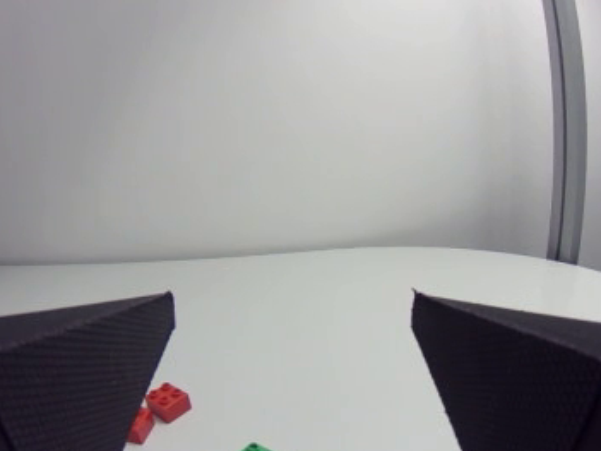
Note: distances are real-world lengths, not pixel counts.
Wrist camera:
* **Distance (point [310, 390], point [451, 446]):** 0.15 metres
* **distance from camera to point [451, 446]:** 0.26 metres
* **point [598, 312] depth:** 0.41 metres
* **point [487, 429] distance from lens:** 0.07 metres
